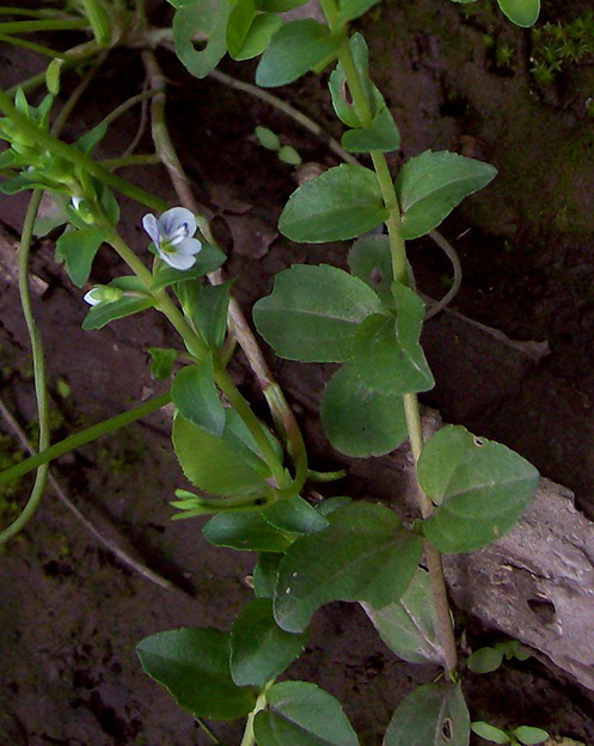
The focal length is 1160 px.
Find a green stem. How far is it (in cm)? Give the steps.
Location: (411, 397)
Edges: (330, 0), (454, 670)
Size in the image = sqrt((454 - 330)**2 + (670 - 0)**2) = 681 px
True size ~ 7.2 cm
Distance = focal length * true size / size in the image = 1160 * 7.2 / 681 = 12.3 cm
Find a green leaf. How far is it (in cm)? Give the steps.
Location: (346, 564)
Edges: (275, 601), (411, 532)
Size in the image = sqrt((411 - 275)**2 + (601 - 532)**2) = 153 px
True size ~ 1.6 cm
Distance = focal length * true size / size in the image = 1160 * 1.6 / 153 = 12.1 cm
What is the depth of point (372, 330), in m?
0.119
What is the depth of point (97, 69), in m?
0.155
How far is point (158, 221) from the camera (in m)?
0.118
